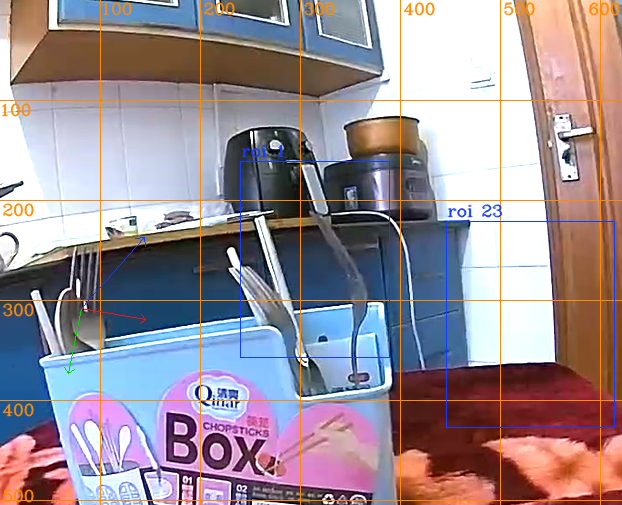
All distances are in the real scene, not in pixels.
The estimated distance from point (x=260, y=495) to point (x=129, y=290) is seventy-one centimetres.
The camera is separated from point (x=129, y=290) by ninety-one centimetres.
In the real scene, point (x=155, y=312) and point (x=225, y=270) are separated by seventeen centimetres, point to point.
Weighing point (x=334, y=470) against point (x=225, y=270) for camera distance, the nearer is point (x=334, y=470).
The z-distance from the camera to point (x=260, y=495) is twenty-six centimetres.
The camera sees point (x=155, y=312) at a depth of ninety-four centimetres.
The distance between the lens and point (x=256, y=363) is twenty-six centimetres.
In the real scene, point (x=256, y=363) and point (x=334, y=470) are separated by six centimetres, point to point.
